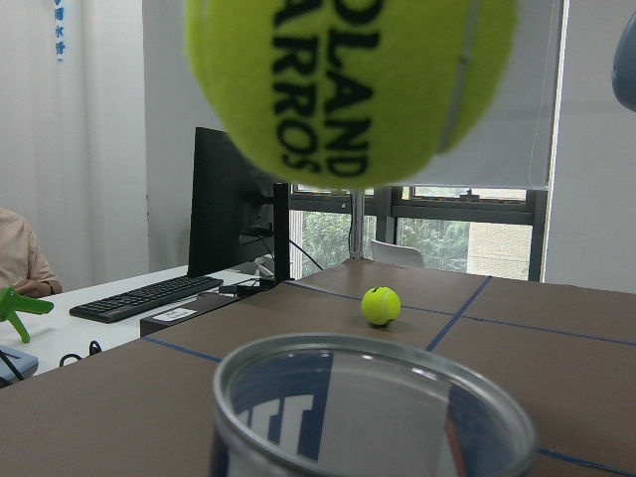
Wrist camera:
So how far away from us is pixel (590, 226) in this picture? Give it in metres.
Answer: 2.11
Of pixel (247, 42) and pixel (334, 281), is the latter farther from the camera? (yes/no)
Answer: Yes.
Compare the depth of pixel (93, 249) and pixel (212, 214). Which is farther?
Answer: pixel (93, 249)
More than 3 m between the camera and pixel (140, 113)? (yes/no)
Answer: No.
